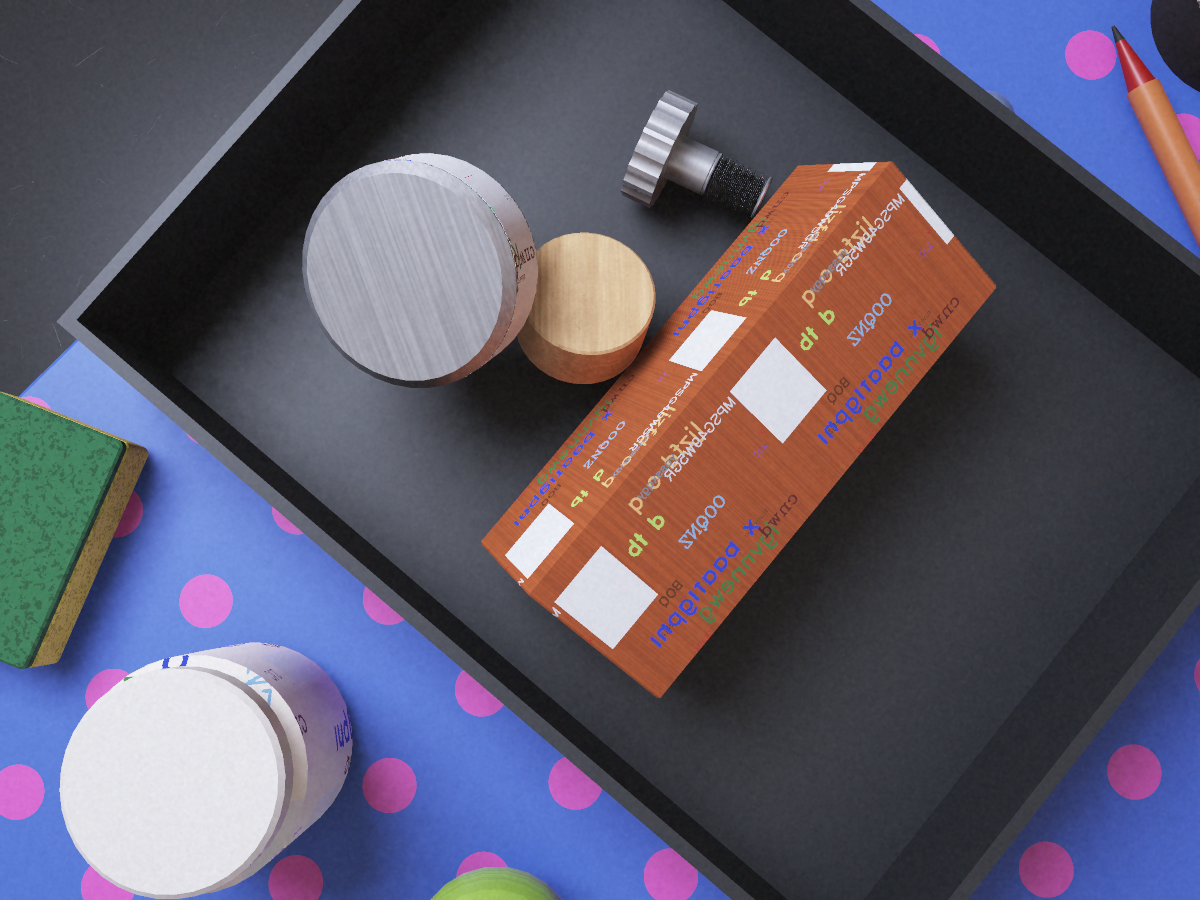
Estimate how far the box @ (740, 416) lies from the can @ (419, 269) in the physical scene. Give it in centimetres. 12.9
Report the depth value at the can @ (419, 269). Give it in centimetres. 44.0
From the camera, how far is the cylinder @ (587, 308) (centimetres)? 47.5
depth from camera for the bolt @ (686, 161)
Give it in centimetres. 50.8
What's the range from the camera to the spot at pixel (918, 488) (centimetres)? 52.7
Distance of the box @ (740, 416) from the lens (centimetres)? 44.5
